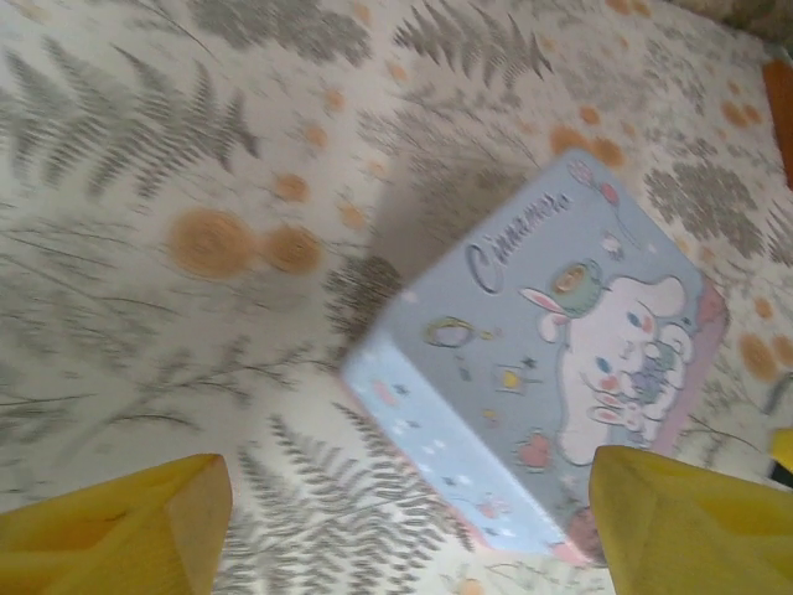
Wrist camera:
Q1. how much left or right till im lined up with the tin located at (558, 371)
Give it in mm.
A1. right: 63

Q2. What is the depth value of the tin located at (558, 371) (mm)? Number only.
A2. 200

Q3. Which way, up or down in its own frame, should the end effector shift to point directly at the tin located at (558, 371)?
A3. down

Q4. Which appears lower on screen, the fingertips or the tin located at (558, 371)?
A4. the fingertips

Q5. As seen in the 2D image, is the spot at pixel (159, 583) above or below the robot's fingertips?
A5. below

